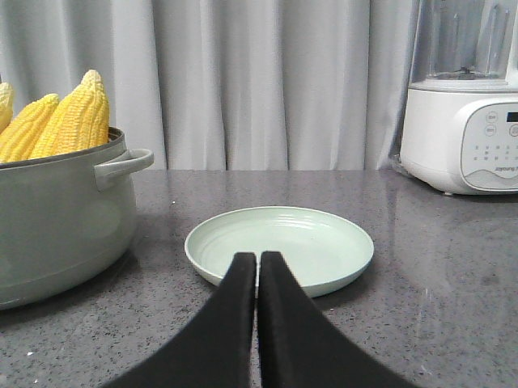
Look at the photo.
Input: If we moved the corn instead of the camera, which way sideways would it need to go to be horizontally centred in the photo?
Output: right
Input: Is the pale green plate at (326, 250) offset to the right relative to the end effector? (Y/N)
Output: Y
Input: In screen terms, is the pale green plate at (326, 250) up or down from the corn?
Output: down
